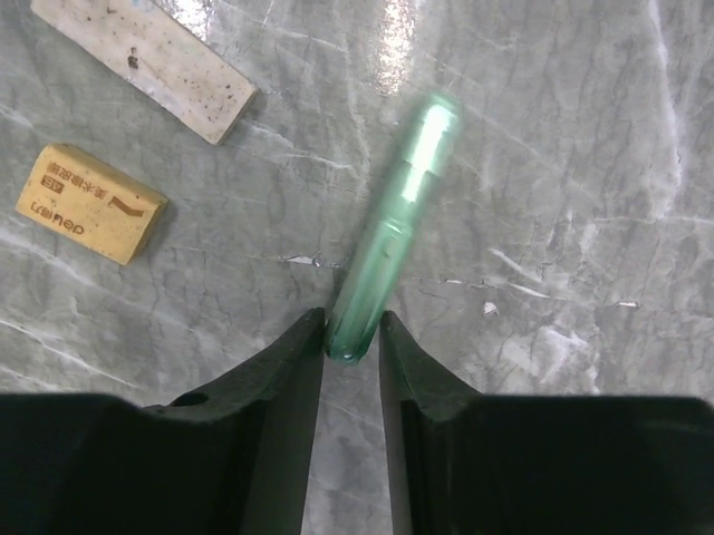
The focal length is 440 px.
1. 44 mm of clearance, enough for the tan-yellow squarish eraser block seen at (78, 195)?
yep
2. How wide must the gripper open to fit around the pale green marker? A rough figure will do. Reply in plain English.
Edge to edge, the pale green marker spans 14 mm.
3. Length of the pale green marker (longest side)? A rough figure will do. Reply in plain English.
The physical length of the pale green marker comes to roughly 87 mm.
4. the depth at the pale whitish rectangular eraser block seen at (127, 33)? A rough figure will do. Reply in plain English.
The pale whitish rectangular eraser block seen at (127, 33) is at a depth of 110 mm.
